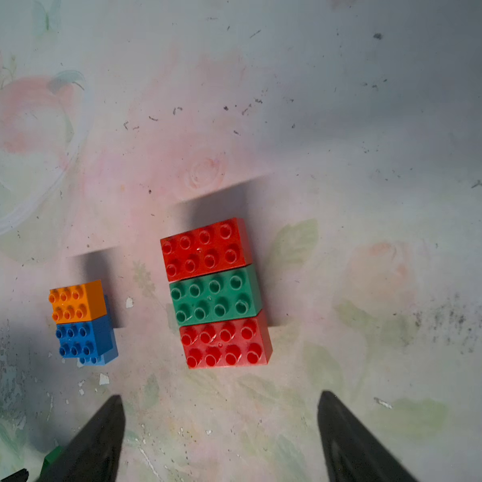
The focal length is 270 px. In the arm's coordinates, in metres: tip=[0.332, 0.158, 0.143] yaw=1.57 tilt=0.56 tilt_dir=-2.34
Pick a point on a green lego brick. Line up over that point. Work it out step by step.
Green lego brick: at (217, 297)
Spot straight below the gripper: (283, 305)
Gap right in the image: about -0.040 m
Gap up in the image: about 0.011 m
Image right, in the arm's axes = (cos(yaw), sin(yaw)) = (cos(1.57), sin(1.57)) = (0.001, 1.000)
Image up, in the arm's axes = (-sin(yaw), cos(yaw)) = (-1.000, 0.001)
Move = gap right * image right + gap up * image up = -0.040 * (0.001, 1.000) + 0.011 * (-1.000, 0.001) = (-0.011, -0.040) m
Goal = tip + move = (0.332, 0.158) + (-0.011, -0.040) = (0.321, 0.118) m
Length of the move = sqrt((-0.011)^2 + (-0.040)^2) = 0.041 m
Already lined up (within 0.02 m)? 0.041 >= 0.02, so no
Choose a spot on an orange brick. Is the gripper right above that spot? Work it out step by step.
Orange brick: at (78, 302)
Spot straight below the gripper: (283, 305)
Gap right in the image: about -0.180 m
Gap up in the image: about -0.009 m
Image right, in the arm's axes = (cos(yaw), sin(yaw)) = (cos(1.57), sin(1.57)) = (0.001, 1.000)
Image up, in the arm's axes = (-sin(yaw), cos(yaw)) = (-1.000, 0.001)
Move = gap right * image right + gap up * image up = -0.180 * (0.001, 1.000) + (-0.009) * (-1.000, 0.001) = (0.009, -0.180) m
Goal = tip + move = (0.332, 0.158) + (0.009, -0.180) = (0.341, -0.022) m
Length of the move = sqrt(0.009^2 + (-0.180)^2) = 0.180 m
Lined up (within 0.02 m)? 0.180 >= 0.02, so no
